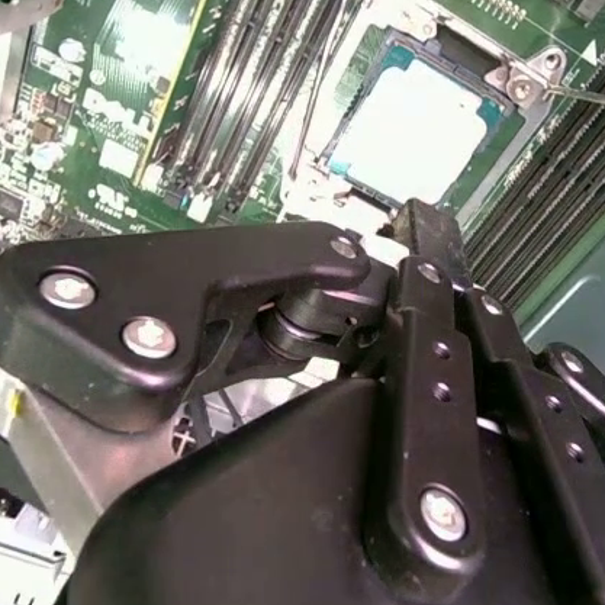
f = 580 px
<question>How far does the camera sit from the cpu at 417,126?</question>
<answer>20.7 centimetres or so.</answer>
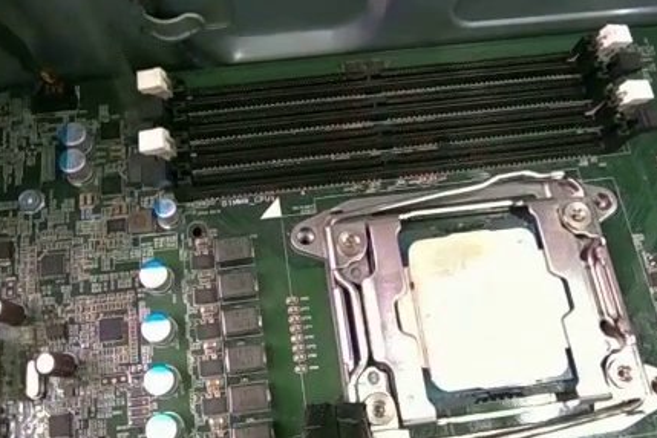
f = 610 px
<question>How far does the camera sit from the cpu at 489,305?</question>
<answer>17.2 centimetres or so.</answer>
